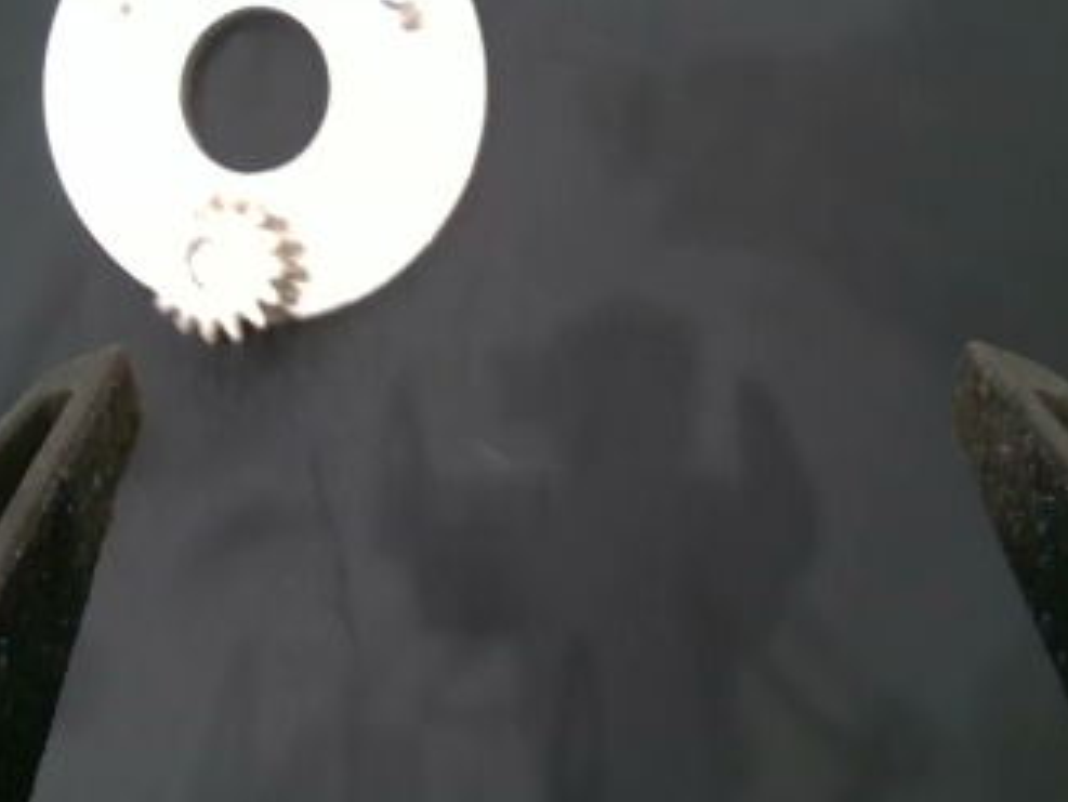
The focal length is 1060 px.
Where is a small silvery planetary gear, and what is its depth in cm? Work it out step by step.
Location: (232, 293)
Endpoints: (206, 339), (268, 214)
Size in the image = √((268 - 206)² + (339 - 214)²) = 140 px
Real size ≈ 4.2 cm
Distance = focal length · real size / size in the image = 1060 · 4.2 / 140 = 31.8 cm
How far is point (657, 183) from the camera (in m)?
0.31
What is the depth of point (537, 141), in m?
0.32
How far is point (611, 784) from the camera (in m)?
0.33
